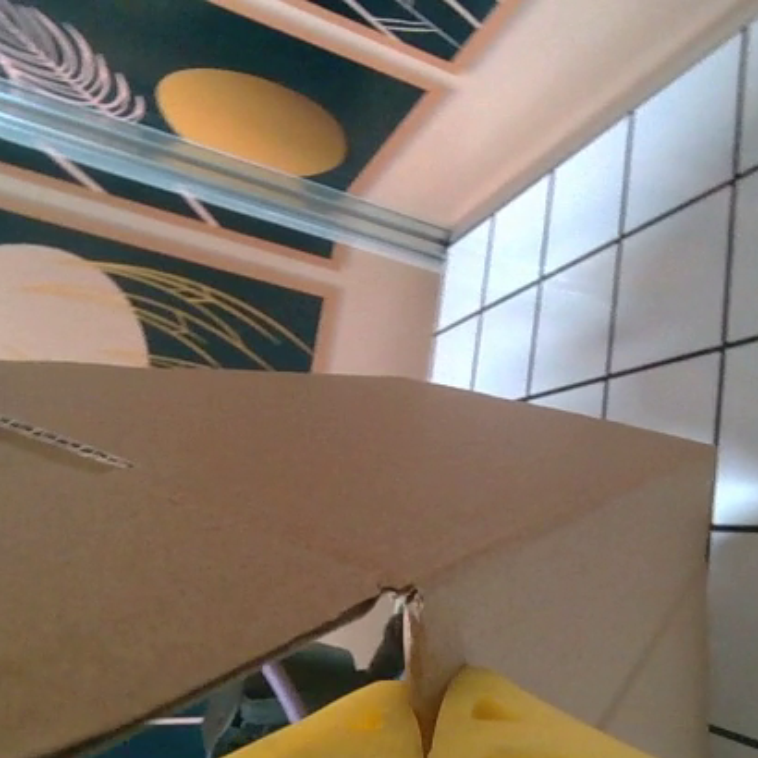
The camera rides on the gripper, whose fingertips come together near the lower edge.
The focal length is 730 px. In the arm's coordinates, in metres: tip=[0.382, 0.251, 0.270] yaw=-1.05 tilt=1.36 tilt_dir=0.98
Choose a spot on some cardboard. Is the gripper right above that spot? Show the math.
Cardboard: at (60, 559)
Going straight down, the gripper lands at: (426, 720)
Offset right in the picture ≈ -0.004 m
Offset up in the picture ≈ 0.015 m
Picture right, in the arm's axes = (cos(yaw), sin(yaw)) = (cos(-1.05), sin(-1.05)) = (0.498, -0.867)
Picture up, in the arm's axes = (-sin(yaw), cos(yaw)) = (0.867, 0.498)
Move = offset right × picture right + offset up × picture up = -0.004 × (0.498, -0.867) + 0.015 × (0.867, 0.498) = (0.011, 0.011) m
Target = tip + move = (0.382, 0.251) + (0.011, 0.011) = (0.393, 0.262) m
Length of the move = √(0.011² + 0.011²) = 0.016 m
Lined up (within 0.02 m)? 0.016 < 0.02, so yes
